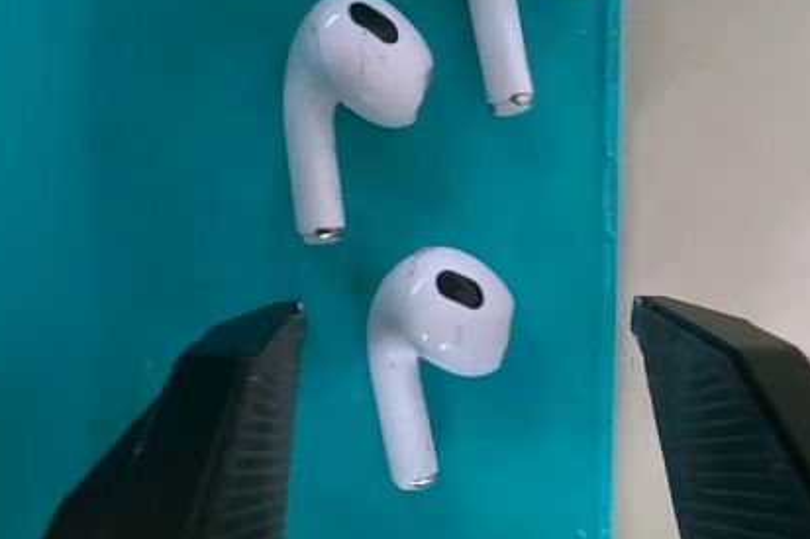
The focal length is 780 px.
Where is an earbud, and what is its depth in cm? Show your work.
Location: (355, 55)
Edges: (297, 225), (385, 1)
Apparent size = √((385 - 297)² + (225 - 1)²) = 241 px
True size ≈ 3.4 cm
Depth = focal length · true size / apparent size = 780 · 3.4 / 241 = 11.0 cm
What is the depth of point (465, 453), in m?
0.119
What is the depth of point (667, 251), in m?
0.126
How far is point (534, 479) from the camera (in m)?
0.120
